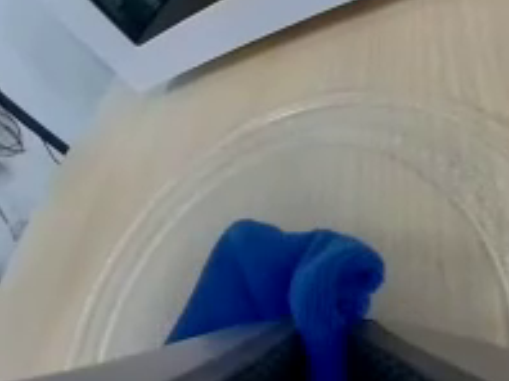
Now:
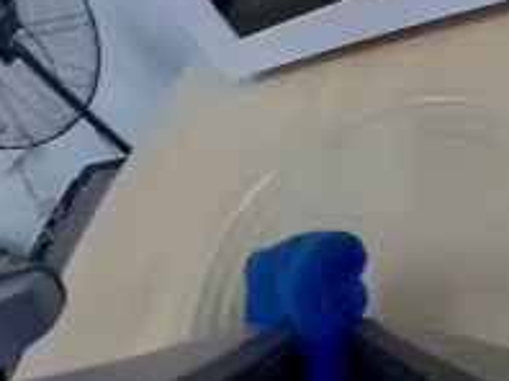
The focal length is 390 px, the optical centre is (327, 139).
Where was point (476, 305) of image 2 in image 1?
hidden
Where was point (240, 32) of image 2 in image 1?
[137, 38]
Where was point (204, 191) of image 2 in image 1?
[108, 218]
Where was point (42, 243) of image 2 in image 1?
hidden
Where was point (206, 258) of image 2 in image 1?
[100, 297]
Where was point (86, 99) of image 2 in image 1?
[35, 118]
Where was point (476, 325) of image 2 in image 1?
out of view
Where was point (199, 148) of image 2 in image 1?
[111, 167]
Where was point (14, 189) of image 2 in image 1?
out of view
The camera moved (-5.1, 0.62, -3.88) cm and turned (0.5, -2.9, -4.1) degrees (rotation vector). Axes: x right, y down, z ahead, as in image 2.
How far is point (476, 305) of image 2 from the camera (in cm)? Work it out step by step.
Same point in image 1: hidden, so can't triangulate
Estimated depth ≈ 15.4 cm
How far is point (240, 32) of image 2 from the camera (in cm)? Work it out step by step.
Same point in image 1: (137, 38)
Lens distortion: too large to triangulate
Estimated depth ≈ 33.9 cm
